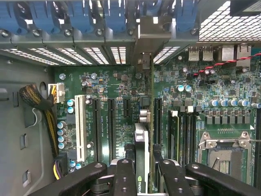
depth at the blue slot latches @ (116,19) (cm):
9
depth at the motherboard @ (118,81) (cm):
21
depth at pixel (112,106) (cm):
21
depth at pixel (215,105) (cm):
21
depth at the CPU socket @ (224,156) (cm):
22
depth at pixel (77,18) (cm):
9
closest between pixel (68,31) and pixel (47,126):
pixel (68,31)
